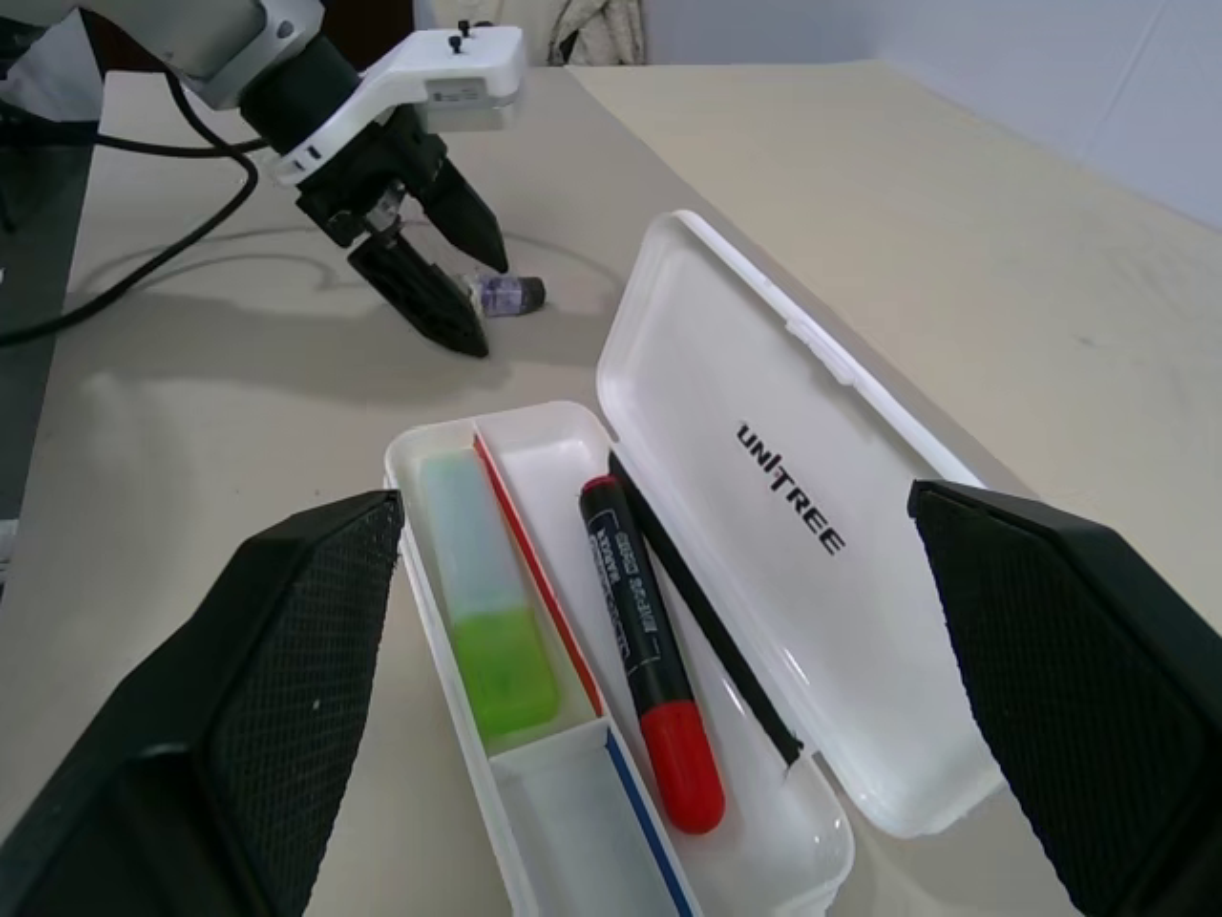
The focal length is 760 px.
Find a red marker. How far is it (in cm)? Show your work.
Location: (653, 652)
Edges: (624, 662), (677, 648)
Apparent span = √((677 − 624)² + (662 − 648)²) = 55 px
Actual span ≈ 1.7 cm
Distance from the camera = focal length × actual span / apparent span = 760 × 1.7 / 55 = 23.5 cm
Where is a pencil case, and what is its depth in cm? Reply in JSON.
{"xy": [764, 501], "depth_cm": 24.9}
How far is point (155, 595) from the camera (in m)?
0.256
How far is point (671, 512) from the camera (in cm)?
28.9
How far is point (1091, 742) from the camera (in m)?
0.067
